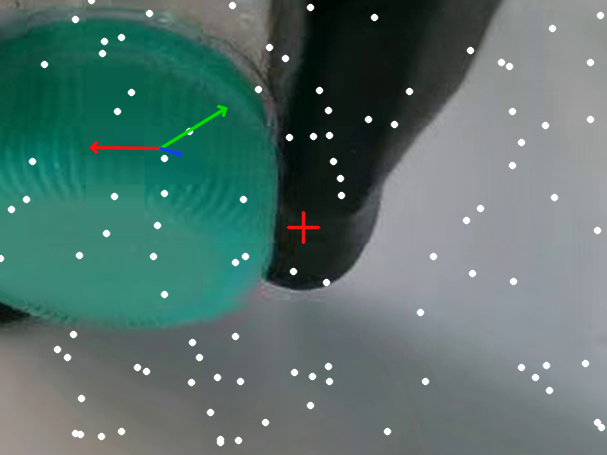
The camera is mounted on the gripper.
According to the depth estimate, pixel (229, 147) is 0.065 m from the camera.
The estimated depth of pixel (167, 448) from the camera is 0.083 m.
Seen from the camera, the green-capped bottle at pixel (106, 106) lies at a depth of 0.062 m.
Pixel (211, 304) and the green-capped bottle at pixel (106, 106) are 0.024 m apart.
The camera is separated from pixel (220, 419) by 0.087 m.
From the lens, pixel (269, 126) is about 0.070 m away.
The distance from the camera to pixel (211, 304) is 0.075 m.
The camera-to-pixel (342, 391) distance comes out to 0.094 m.
